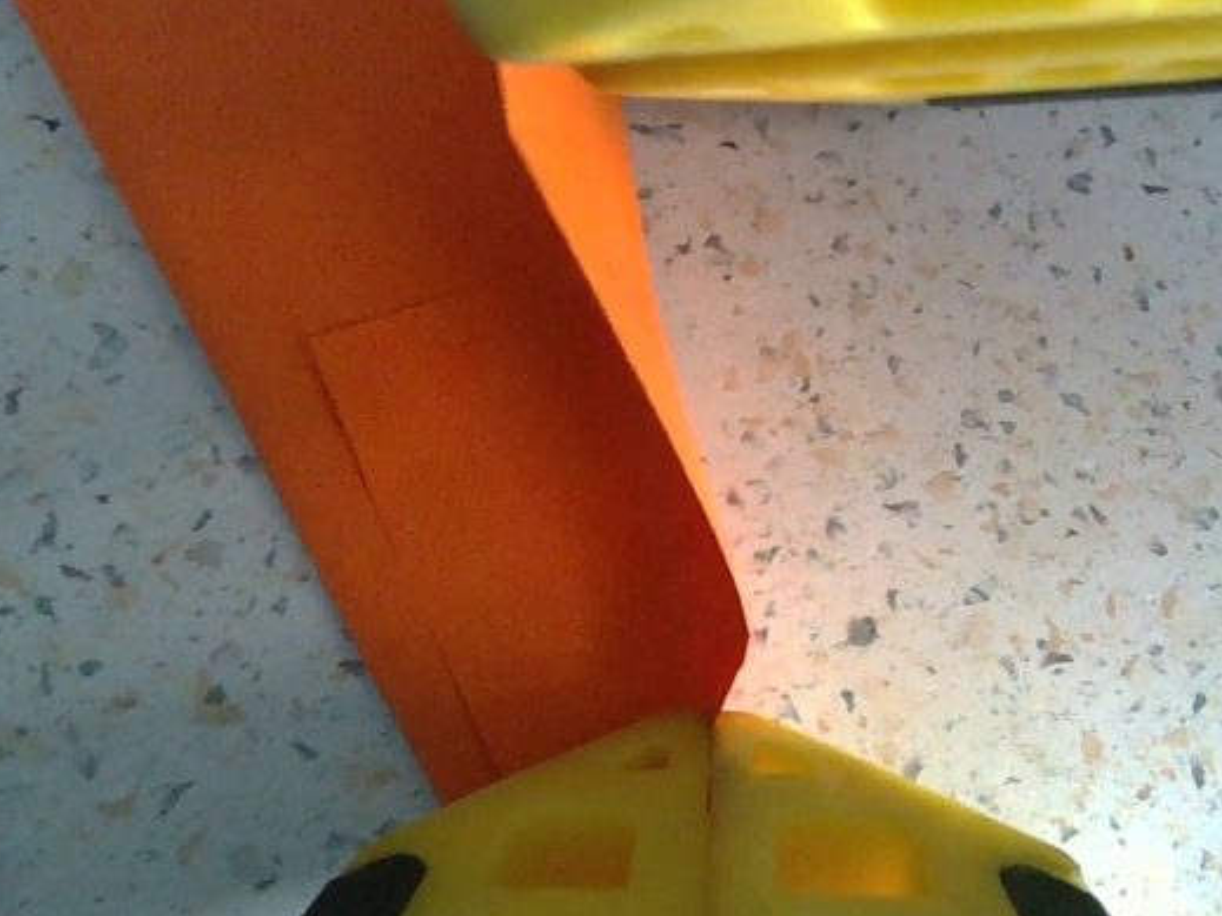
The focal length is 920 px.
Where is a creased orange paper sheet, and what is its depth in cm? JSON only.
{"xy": [410, 279], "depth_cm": 10.0}
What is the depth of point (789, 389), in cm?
11.1
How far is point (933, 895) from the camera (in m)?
0.060
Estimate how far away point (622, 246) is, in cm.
10.8
